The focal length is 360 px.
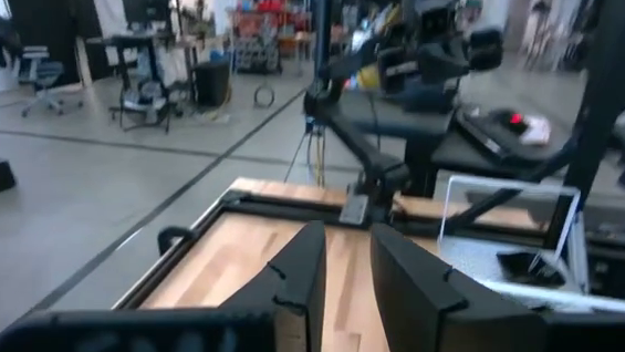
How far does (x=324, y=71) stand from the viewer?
0.779 meters

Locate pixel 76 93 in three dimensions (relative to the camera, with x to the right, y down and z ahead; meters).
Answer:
(-3.063, -1.072, 4.659)

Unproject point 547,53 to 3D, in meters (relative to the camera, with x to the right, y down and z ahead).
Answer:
(2.563, -1.337, 3.830)

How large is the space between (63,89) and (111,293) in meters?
3.918

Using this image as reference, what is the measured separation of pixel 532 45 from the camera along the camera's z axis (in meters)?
3.839

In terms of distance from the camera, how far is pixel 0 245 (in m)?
2.104

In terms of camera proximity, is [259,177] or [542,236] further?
[259,177]

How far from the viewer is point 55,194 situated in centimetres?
264.2

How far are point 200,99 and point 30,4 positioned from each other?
6.874 ft

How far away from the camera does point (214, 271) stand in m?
0.666

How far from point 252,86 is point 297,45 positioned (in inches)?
35.48

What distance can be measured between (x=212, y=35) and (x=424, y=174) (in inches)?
176.15

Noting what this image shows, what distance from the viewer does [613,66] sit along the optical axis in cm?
52.3

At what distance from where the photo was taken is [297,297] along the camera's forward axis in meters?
0.063

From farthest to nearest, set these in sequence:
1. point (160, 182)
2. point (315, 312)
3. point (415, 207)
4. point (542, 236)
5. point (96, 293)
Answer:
point (160, 182)
point (96, 293)
point (415, 207)
point (542, 236)
point (315, 312)

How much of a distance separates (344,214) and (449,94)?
0.600m

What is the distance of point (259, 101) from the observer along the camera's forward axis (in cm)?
494.9

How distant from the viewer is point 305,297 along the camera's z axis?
63 mm

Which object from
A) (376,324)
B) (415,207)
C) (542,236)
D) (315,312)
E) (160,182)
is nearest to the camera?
(315,312)

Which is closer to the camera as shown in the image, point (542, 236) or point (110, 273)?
point (542, 236)

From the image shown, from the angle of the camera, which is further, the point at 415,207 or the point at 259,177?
the point at 259,177

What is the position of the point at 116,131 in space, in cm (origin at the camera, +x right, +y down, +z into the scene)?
(-211.4, -48.4, 387.7)

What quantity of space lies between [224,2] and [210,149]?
245.9 centimetres
